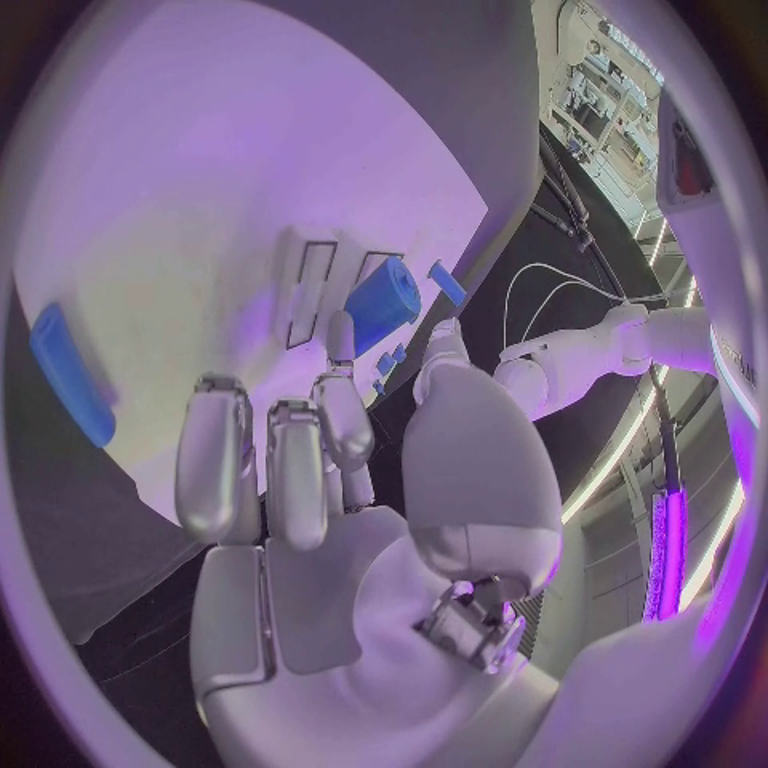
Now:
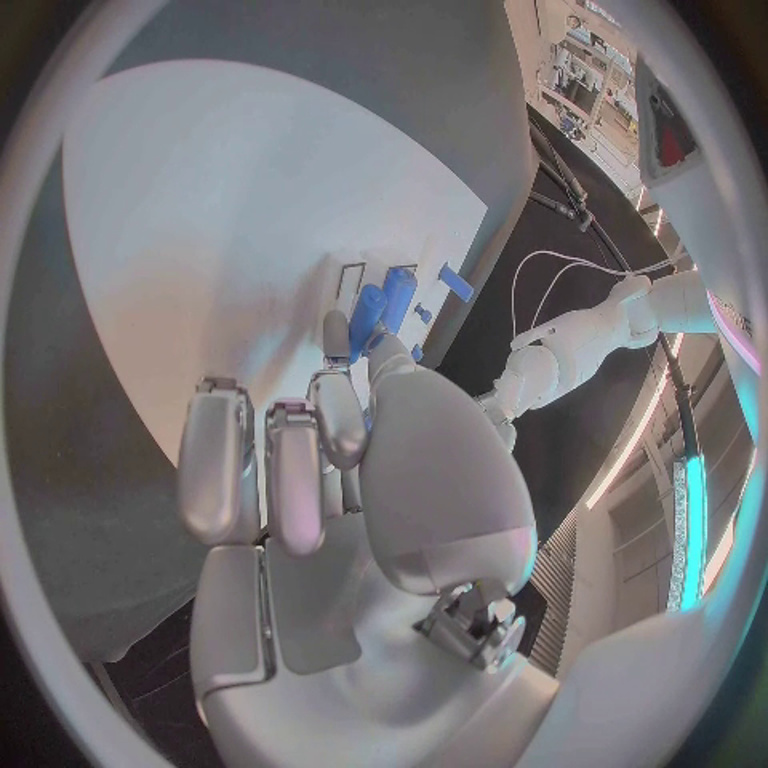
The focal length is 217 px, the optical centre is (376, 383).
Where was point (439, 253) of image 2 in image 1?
[431, 248]
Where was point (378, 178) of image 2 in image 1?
[361, 142]
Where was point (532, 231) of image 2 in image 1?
[530, 242]
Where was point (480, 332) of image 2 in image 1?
[469, 338]
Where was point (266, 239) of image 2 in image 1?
[207, 202]
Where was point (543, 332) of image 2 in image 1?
[534, 346]
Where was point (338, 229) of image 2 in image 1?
[305, 198]
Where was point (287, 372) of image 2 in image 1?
[241, 364]
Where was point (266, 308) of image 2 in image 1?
[209, 288]
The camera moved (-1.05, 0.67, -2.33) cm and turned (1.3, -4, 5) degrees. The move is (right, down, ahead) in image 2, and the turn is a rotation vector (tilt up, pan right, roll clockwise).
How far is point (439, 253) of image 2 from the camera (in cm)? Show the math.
In image 1: (431, 248)
Lens distortion: too large to triangulate
Estimated depth: about 22.2 cm
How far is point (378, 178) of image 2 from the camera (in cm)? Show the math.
In image 1: (361, 142)
Lens distortion: too large to triangulate
Estimated depth: about 10.3 cm
